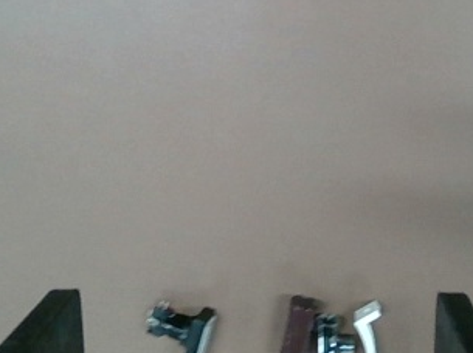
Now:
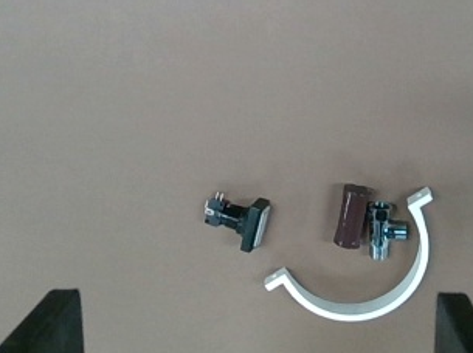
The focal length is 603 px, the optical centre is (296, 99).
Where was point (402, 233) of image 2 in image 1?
[349, 348]
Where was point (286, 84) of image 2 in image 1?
[235, 193]
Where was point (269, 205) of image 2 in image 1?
[214, 315]
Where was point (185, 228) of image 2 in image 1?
[127, 337]
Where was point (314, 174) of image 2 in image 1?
[261, 284]
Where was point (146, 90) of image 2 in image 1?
[92, 194]
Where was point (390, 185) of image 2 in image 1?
[338, 297]
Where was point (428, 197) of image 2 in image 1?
[376, 313]
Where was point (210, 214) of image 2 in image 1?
[153, 324]
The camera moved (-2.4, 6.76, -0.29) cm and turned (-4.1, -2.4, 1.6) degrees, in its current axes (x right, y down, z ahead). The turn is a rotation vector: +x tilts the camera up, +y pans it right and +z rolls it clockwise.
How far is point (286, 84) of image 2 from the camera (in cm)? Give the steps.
Same point in image 1: (235, 193)
Lens distortion: small
Without the rotation = (235, 193) rotated by (4.1, 2.4, -1.6) degrees = (263, 150)
Parallax in y = 150 - 84 = 66 px
Pixels from centre = 150 - 99 = 51 px
Depth = (focal length * move down - pixels from centre * move ahead) / parallax = (603 * 6.76 - 51 * (-0.29)) / 66 = (4076.28 - (-14.79)) / 66 = 4091.07 / 66 = 62.0 cm
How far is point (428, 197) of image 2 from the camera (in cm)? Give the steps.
Same point in image 1: (376, 313)
Lens distortion: small
Without the rotation = (376, 313) rotated by (4.1, 2.4, -1.6) degrees = (405, 264)
Parallax in y = 264 - 197 = 67 px
Pixels from centre = 264 - 99 = 165 px
Depth = (focal length * move down - pixels from centre * move ahead) / parallax = (603 * 6.76 - 165 * (-0.29)) / 67 = (4076.28 - (-47.85)) / 67 = 4124.13 / 67 = 61.6 cm
